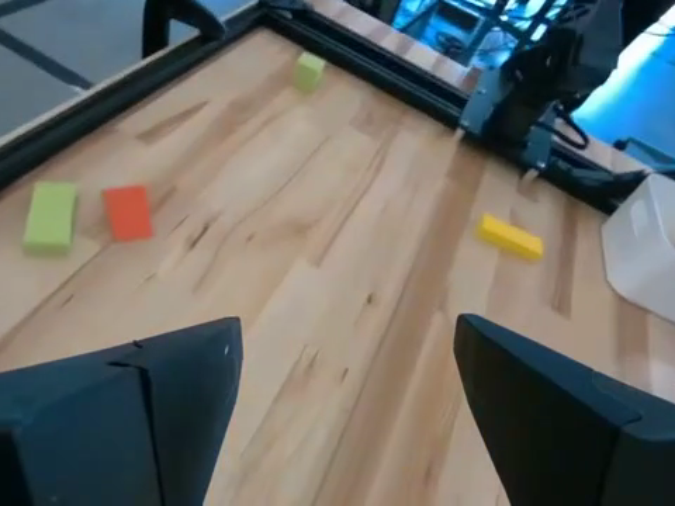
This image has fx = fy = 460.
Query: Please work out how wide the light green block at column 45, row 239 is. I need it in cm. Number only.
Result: 3
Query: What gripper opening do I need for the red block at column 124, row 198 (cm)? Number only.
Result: 3
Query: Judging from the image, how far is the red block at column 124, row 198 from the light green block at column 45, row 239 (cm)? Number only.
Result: 7
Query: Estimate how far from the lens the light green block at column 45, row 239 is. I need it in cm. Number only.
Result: 33
